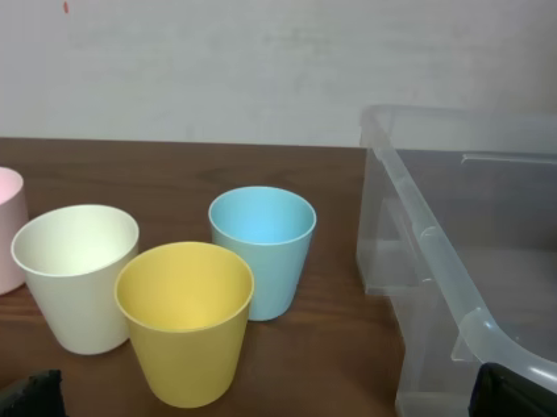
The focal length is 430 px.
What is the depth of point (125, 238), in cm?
29.0
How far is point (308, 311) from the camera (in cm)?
34.6
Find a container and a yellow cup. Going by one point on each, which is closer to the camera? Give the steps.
Container: at (491, 186), depth ≈ 37.6 cm
Yellow cup: at (185, 284), depth ≈ 27.9 cm
Depths: 27.9 < 37.6
Closer: yellow cup
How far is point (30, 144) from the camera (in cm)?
57.3
